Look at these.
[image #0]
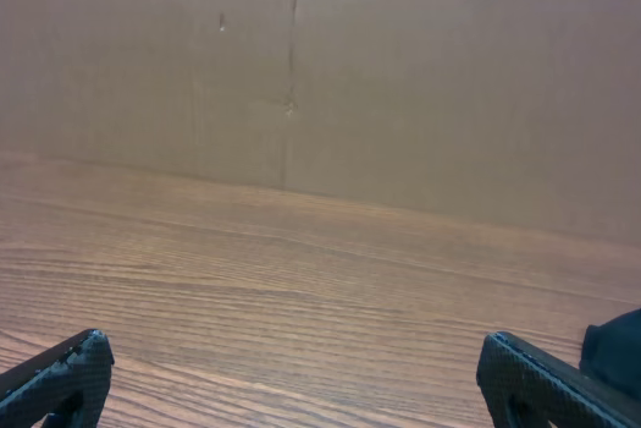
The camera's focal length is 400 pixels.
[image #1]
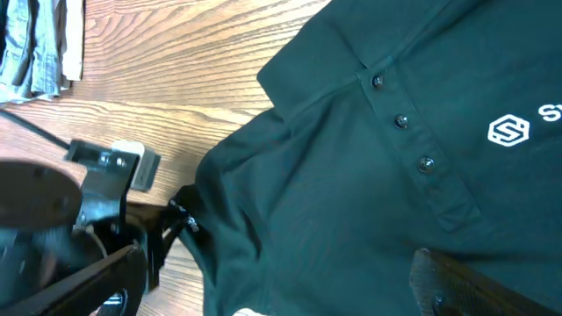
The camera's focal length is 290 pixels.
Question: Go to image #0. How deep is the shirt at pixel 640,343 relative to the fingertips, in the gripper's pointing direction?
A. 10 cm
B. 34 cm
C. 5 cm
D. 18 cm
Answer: D

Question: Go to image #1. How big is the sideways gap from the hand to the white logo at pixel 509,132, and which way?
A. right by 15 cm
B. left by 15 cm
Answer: A

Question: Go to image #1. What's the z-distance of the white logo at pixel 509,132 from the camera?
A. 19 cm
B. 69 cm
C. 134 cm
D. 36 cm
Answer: A

